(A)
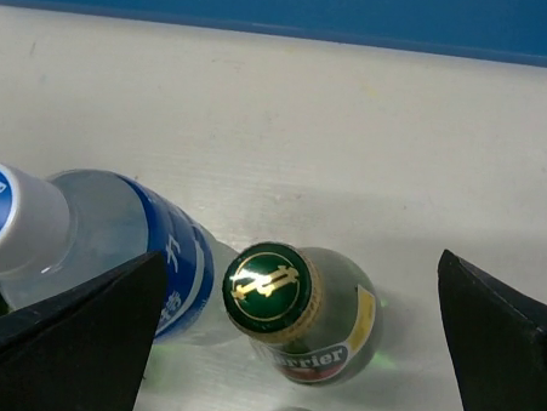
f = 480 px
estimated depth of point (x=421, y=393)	278 millimeters
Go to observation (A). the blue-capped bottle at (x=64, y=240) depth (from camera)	146 millimeters
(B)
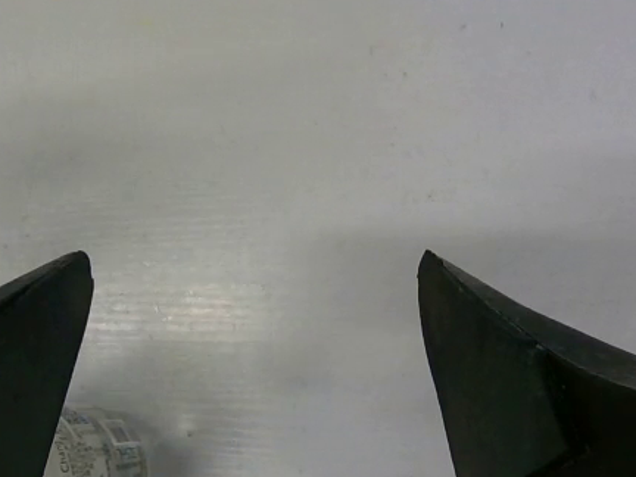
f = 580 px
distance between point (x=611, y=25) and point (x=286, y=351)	234 millimeters
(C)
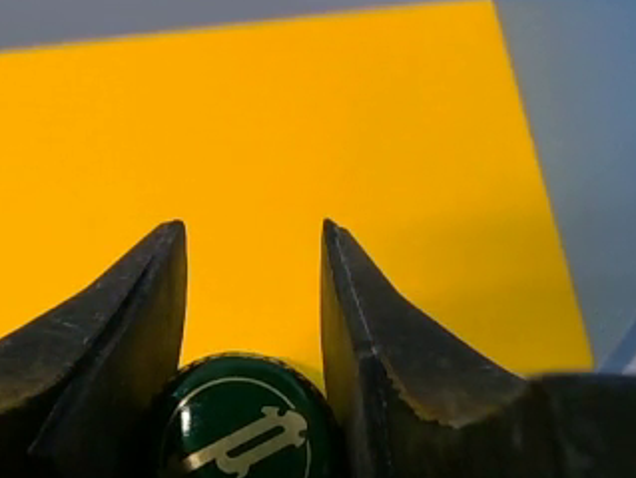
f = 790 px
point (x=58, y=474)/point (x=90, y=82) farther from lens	point (x=90, y=82)
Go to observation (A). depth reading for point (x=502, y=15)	328 millimeters
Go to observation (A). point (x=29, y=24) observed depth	426 millimeters
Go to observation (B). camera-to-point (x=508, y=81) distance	300 millimeters
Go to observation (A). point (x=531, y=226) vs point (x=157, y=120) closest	point (x=531, y=226)
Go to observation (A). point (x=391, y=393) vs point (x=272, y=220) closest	point (x=391, y=393)
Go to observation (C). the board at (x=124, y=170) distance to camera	366 millimeters
